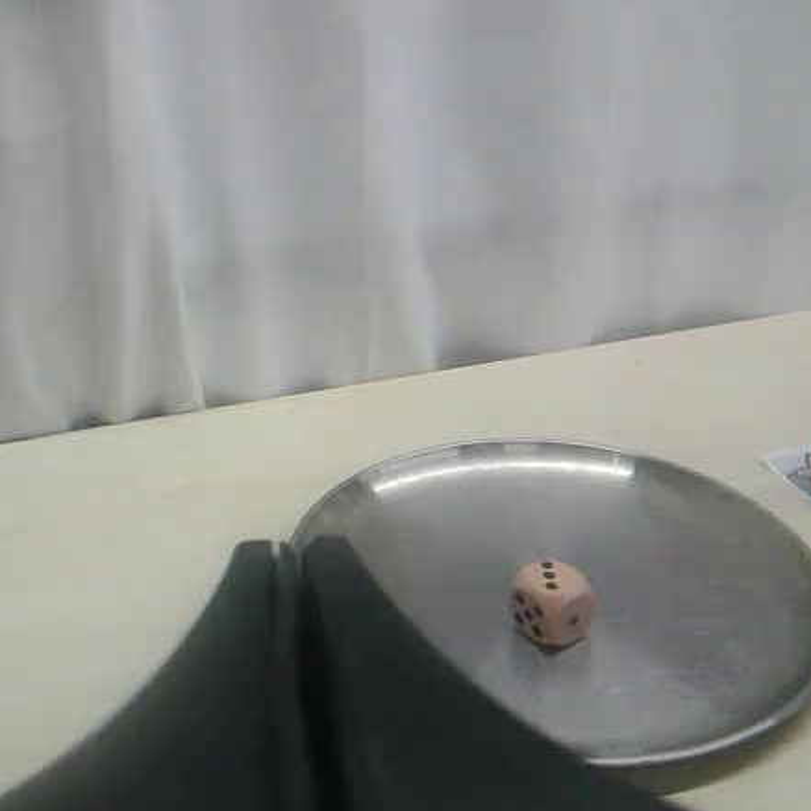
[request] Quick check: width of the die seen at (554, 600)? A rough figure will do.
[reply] 35 mm
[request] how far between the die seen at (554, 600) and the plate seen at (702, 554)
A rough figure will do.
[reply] 111 mm
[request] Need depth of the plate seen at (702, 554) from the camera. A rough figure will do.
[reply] 462 mm
